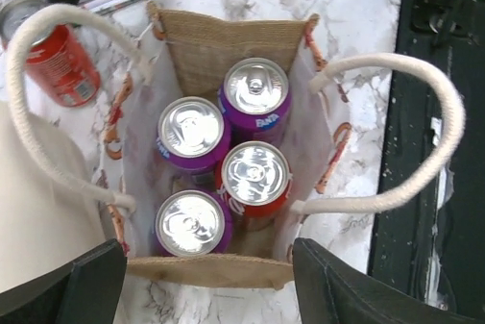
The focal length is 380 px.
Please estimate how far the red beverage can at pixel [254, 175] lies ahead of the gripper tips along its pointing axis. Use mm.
128 millimetres
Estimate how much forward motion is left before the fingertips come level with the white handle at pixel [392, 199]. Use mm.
49 millimetres
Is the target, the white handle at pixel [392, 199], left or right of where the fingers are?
Right
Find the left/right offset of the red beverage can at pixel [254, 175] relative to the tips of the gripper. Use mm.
31 millimetres to the right
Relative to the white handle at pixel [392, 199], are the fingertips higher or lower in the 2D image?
Lower
